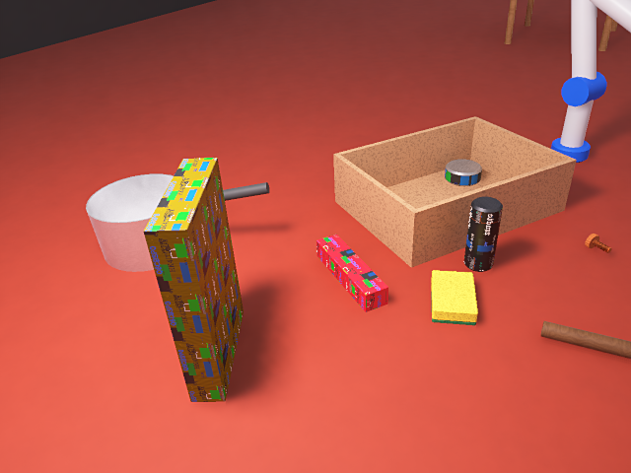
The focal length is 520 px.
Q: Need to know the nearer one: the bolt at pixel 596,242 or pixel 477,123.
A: bolt at pixel 596,242
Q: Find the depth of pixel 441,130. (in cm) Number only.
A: 124.7
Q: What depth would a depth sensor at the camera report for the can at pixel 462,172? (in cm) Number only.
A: 122.0
